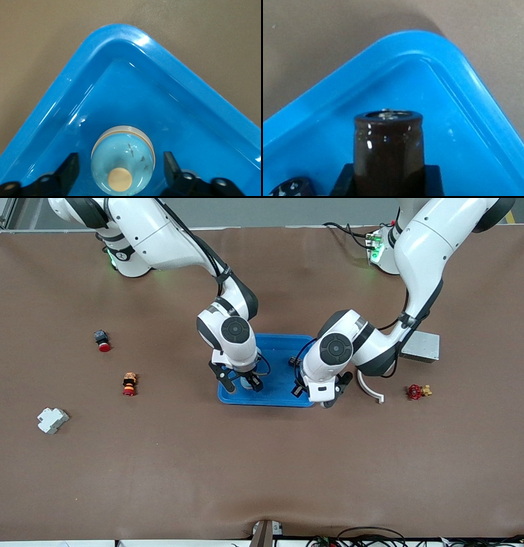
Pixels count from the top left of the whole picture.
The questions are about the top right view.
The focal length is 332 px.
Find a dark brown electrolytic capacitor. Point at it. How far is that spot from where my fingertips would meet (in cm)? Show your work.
Where the fingertips would meet: at (390, 195), depth ≈ 16.4 cm
Dark brown electrolytic capacitor: at (387, 168), depth ≈ 13.2 cm
Forward = object depth − fingertip depth = 13.2 − 16.4 = -3.2 cm
Right of the fingertips ≈ 0.1 cm
Down from the fingertips ≈ -2.3 cm
Total distance = √(forward² + right² + down²) = √((-3.2)² + 0.1² + (-2.3)²) = 3.9 cm
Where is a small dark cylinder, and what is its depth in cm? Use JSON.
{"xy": [290, 193], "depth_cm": 23.0}
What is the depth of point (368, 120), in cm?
13.4
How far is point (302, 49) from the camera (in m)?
0.22
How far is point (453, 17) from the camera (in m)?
0.21
